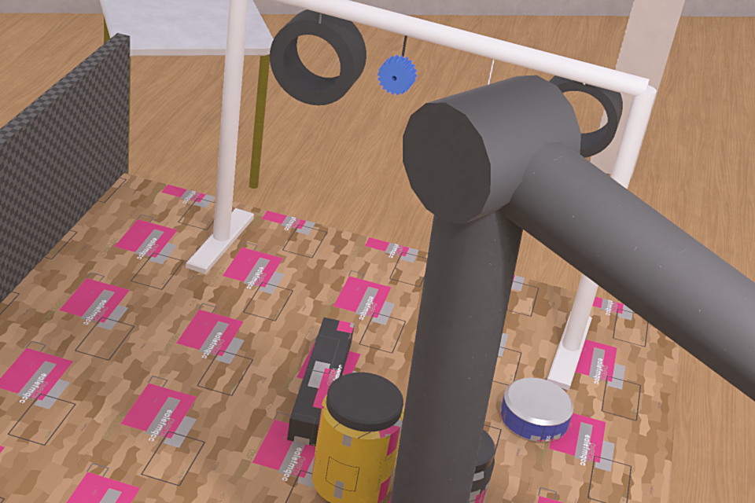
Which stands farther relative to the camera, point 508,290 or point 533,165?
point 508,290

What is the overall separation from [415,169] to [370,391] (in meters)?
0.430

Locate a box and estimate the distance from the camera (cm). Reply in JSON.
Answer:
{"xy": [319, 379], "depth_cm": 139.0}

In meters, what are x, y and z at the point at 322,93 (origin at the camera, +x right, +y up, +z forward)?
(-0.070, 0.200, 1.481)

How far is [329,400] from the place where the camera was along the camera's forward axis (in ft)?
4.004

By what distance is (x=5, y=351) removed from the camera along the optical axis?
4.613 feet

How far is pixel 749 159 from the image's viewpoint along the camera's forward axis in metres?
4.052

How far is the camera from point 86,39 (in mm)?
4121

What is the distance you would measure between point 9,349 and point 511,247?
765 mm

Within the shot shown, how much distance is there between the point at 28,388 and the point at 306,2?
0.563 metres

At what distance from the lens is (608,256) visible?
83.1cm

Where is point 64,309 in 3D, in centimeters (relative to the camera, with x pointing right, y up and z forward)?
(-39.9, -7.4, 148.7)

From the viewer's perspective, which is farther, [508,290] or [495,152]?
[508,290]

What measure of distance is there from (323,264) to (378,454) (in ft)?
1.546

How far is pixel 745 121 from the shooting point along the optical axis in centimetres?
430.8

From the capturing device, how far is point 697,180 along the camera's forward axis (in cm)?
387.5

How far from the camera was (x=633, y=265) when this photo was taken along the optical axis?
0.827m

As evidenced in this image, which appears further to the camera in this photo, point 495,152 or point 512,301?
point 512,301

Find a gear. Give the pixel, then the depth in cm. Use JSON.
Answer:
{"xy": [397, 75], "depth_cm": 140.7}
